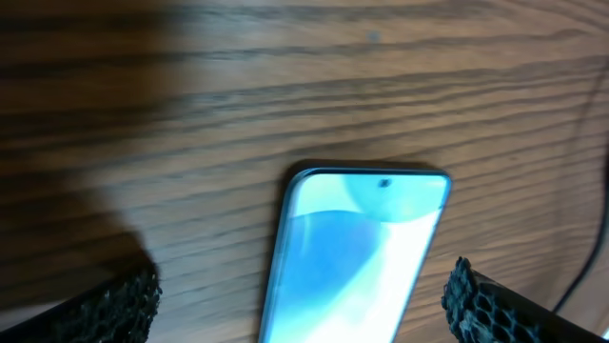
<question>Is it the surface at (546,20) or the surface at (17,258) that's closer to the camera?</question>
<answer>It's the surface at (17,258).</answer>
<question>Measure the surface at (17,258) to the surface at (546,20), straight line. A rough figure will do.</question>
<answer>approx 8 inches</answer>
<question>What's the depth of the surface at (334,64) in this frame? A rough figure will do.</question>
<answer>Estimated at 4 inches.</answer>
<question>ok so the surface at (385,36) and the surface at (431,269), which one is further away from the camera in this shot</question>
<answer>The surface at (431,269) is further away.</answer>
<question>What is the distance between the camera and the surface at (405,296)? A rough figure will do.</question>
<answer>Around 6 inches.</answer>
